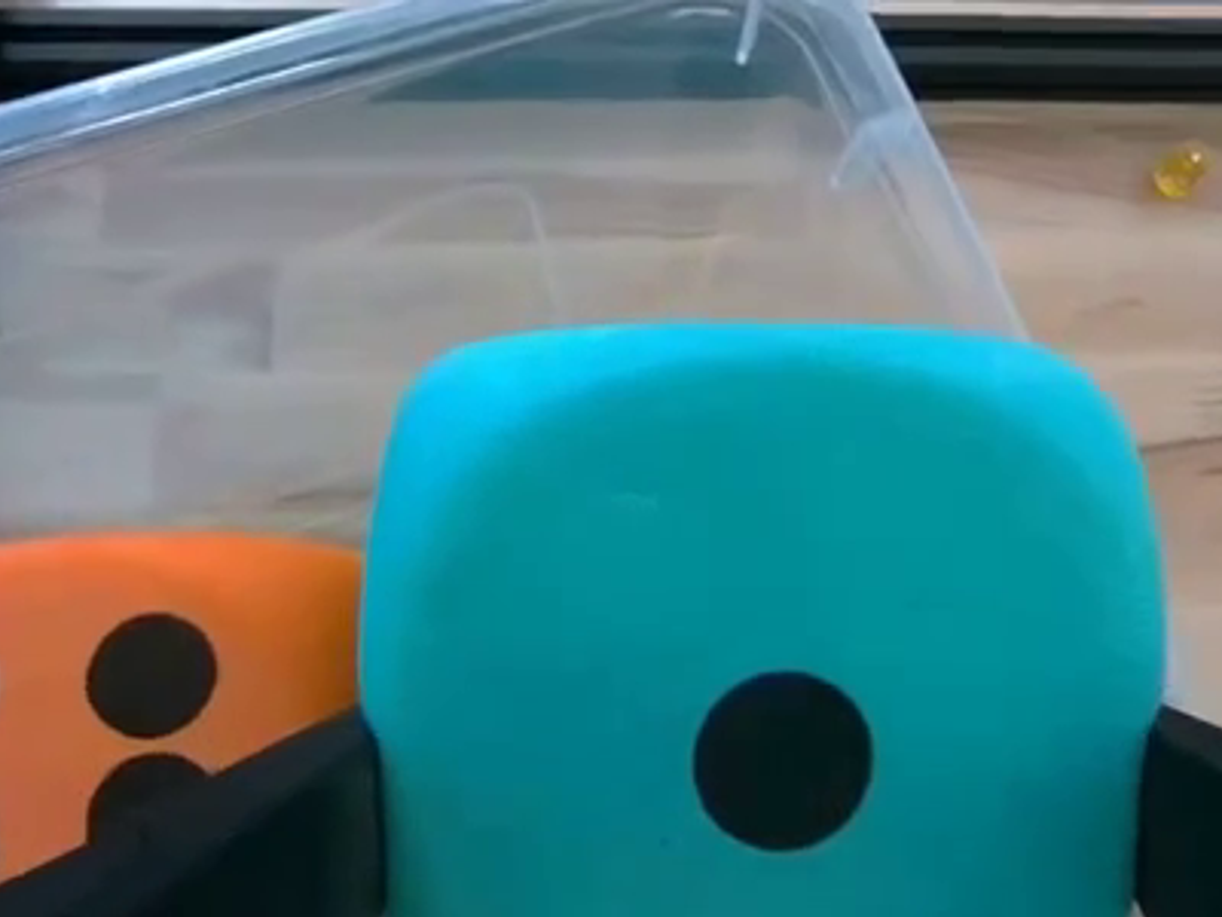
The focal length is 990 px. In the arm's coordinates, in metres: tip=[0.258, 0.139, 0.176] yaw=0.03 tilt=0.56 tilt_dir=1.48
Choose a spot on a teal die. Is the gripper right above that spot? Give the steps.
Teal die: pixel (765, 597)
Spot straight below the gripper: (759, 731)
Gap right in the picture ≈ -0.002 m
Gap up in the picture ≈ 0.012 m
Picture right, in the arm's axes = (cos(yaw), sin(yaw)) = (cos(0.03), sin(0.03)) = (1.000, 0.030)
Picture up, in the arm's axes = (-sin(yaw), cos(yaw)) = (-0.030, 1.000)
Move = gap right × picture right + gap up × picture up = -0.002 × (1.000, 0.030) + 0.012 × (-0.030, 1.000) = (-0.002, 0.012) m
Goal = tip + move = (0.258, 0.139) + (-0.002, 0.012) = (0.256, 0.151) m
Distance to move = √((-0.002)² + 0.012²) = 0.012 m
Lined up (within 0.02 m)? 0.012 < 0.02, so yes
